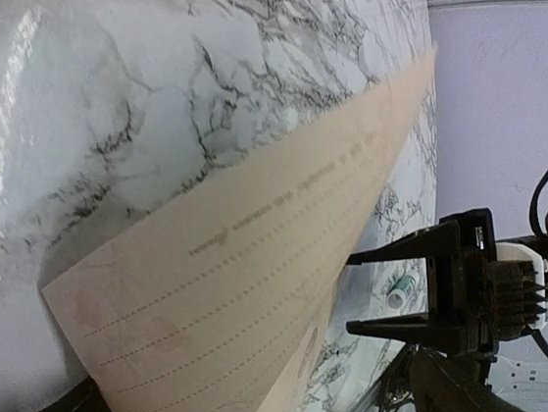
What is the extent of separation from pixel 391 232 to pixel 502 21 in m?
0.641

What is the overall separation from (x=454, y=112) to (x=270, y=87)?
633 millimetres

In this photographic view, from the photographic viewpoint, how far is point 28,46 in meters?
0.064

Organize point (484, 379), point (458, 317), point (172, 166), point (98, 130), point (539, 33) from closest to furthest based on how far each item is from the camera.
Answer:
point (98, 130)
point (172, 166)
point (458, 317)
point (484, 379)
point (539, 33)

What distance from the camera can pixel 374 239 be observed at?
0.283 meters

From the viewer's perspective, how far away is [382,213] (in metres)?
0.297

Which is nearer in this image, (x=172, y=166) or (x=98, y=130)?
(x=98, y=130)

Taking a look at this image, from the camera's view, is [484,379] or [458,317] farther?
[484,379]

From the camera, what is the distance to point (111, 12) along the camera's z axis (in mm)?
83

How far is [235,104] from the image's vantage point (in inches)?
5.21

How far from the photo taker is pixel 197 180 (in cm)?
11.8

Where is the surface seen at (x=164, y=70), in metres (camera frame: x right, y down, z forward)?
(-0.037, -0.046, 0.102)

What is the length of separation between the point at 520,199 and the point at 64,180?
723 millimetres

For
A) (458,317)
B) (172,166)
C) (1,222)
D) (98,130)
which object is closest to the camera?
(1,222)

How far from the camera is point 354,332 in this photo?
20.7 cm

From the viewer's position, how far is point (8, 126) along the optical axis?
0.209 ft

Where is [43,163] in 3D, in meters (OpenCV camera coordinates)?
(-0.061, -0.011, 0.073)

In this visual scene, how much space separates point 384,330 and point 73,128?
0.202 m

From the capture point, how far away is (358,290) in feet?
0.850

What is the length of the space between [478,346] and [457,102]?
1.983ft

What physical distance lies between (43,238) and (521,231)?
2.389 feet

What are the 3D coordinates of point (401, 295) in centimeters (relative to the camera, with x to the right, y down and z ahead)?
(14.7, 10.4, 35.4)

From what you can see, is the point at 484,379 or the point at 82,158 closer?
the point at 82,158
